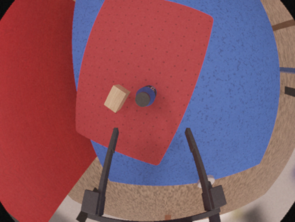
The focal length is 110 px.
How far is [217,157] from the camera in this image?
353 mm

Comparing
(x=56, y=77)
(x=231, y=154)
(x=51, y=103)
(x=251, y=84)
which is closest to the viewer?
(x=251, y=84)

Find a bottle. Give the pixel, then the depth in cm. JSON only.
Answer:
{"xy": [144, 97], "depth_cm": 21.3}

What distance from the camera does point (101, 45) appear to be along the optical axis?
292mm

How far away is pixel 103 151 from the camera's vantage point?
423 millimetres

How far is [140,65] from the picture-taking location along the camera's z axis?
298 mm

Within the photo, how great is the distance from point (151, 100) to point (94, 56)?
0.263 metres

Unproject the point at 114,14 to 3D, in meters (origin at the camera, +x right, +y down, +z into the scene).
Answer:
(-0.113, -0.329, 0.251)

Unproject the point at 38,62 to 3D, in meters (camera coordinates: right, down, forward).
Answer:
(-0.535, -0.236, 0.289)

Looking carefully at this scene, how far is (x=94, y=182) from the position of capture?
5.882 feet

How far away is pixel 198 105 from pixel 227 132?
0.545 feet

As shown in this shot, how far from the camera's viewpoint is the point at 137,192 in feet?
5.418

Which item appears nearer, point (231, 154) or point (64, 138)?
point (231, 154)

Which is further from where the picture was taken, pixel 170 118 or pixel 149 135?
pixel 149 135

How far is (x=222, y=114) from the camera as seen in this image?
0.302 metres

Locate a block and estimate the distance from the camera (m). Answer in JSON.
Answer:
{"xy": [116, 97], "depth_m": 0.295}

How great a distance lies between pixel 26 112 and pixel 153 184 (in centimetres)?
68.9

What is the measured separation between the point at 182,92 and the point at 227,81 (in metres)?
0.162

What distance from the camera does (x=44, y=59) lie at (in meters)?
0.320
